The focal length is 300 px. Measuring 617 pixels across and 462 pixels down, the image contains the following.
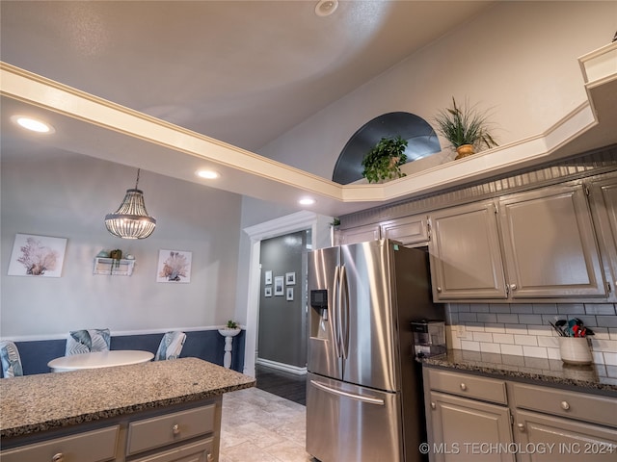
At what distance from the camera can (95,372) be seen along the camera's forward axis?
165 centimetres

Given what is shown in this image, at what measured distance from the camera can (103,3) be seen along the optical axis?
2293 millimetres

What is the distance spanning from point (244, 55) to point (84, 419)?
305 cm

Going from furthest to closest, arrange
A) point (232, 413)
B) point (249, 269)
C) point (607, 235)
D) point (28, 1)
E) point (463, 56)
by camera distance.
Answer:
point (249, 269), point (232, 413), point (463, 56), point (28, 1), point (607, 235)

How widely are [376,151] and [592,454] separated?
8.23 ft

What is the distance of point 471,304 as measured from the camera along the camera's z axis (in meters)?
2.46

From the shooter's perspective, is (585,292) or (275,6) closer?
(585,292)

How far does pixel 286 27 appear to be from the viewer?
2648 mm

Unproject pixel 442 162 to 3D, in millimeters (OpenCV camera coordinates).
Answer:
(1255, -643, 2766)

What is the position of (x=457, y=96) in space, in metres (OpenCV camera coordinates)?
(1.40, -1.26, 2.78)

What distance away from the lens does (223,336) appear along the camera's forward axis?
16.8ft

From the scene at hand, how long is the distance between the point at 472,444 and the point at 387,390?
22.1 inches

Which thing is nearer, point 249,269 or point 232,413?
point 232,413

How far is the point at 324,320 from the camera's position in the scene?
264 centimetres

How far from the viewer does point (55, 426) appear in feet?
3.34

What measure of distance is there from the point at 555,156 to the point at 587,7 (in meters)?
1.22

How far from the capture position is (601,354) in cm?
185

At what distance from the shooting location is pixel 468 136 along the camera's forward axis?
2457 millimetres

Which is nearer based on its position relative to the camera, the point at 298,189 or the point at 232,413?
the point at 298,189

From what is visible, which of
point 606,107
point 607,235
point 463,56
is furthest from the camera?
point 463,56

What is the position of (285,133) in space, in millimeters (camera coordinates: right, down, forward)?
(-364, -1570, 4754)

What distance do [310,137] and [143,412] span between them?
3.78m

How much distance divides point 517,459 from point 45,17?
14.6ft
